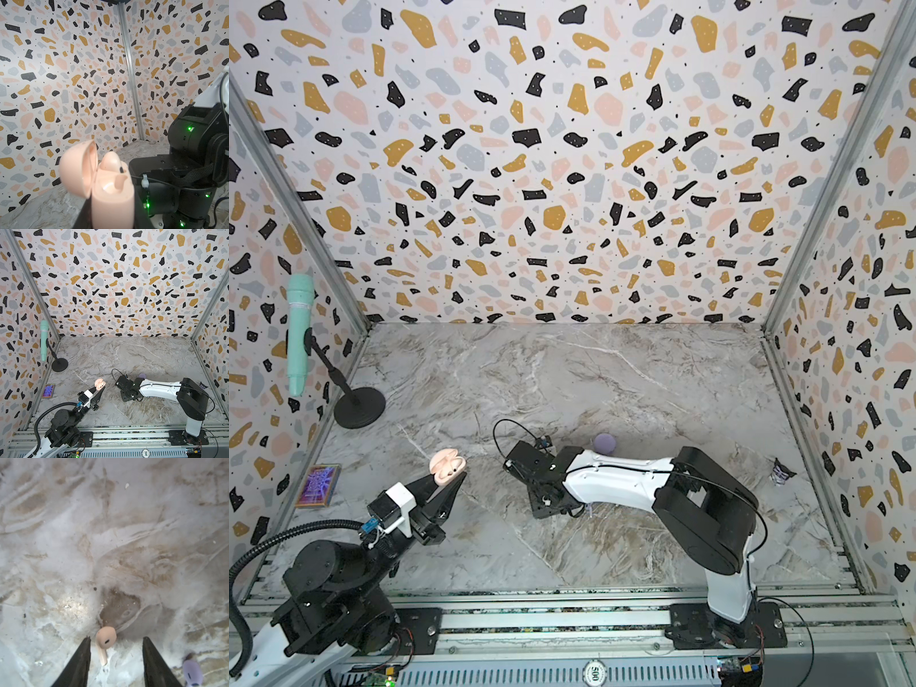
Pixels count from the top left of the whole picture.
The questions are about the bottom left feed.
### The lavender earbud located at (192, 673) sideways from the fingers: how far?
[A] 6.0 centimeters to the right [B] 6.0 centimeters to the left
A

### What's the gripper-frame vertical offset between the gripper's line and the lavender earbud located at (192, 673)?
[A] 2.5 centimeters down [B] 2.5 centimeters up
A

